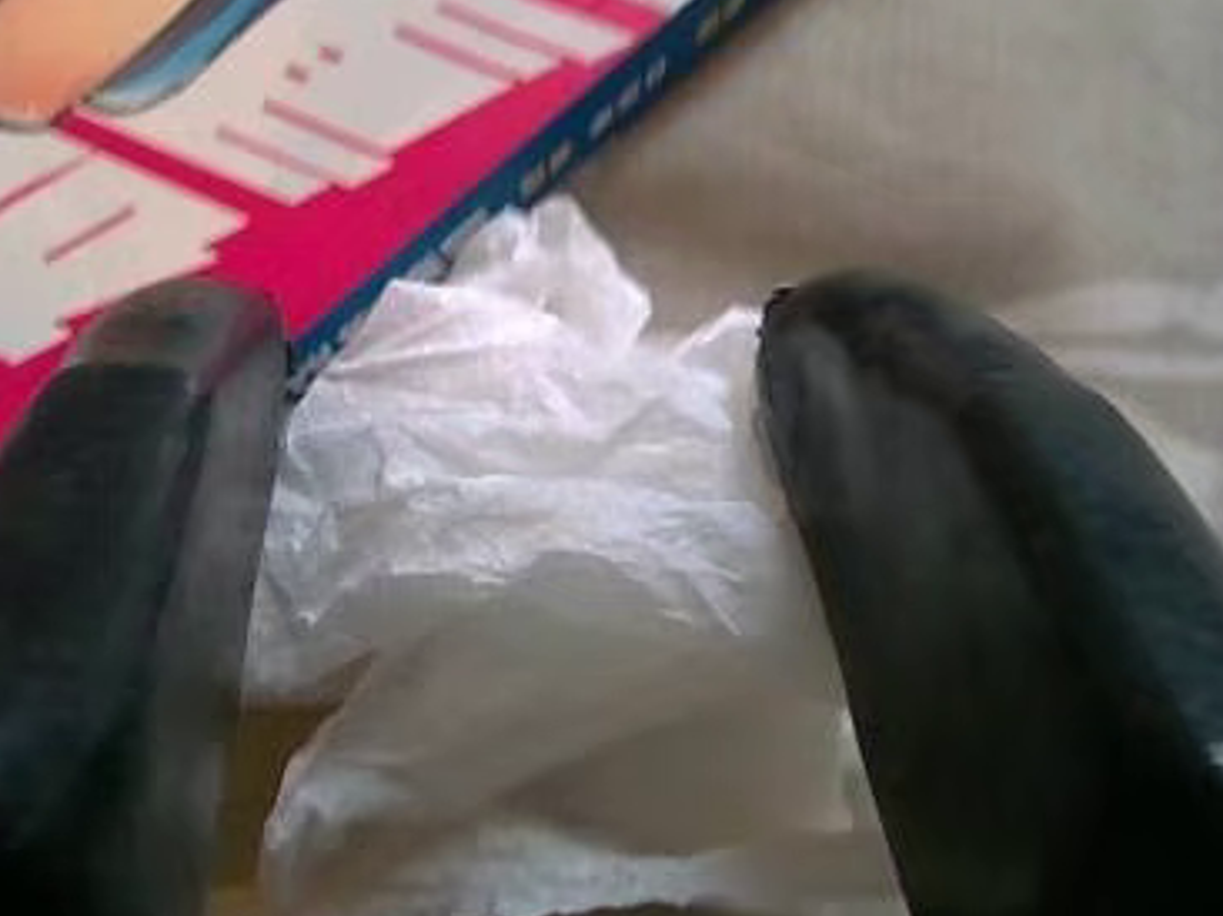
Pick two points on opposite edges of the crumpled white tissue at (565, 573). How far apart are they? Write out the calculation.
Real span ≈ 5.9 cm
Opposite edges: (541, 206), (588, 910)
Span in the image = √((588 - 541)² + (910 - 206)²) = 706 px
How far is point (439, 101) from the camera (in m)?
0.117
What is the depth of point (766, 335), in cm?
11.6
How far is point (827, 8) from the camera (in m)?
0.126
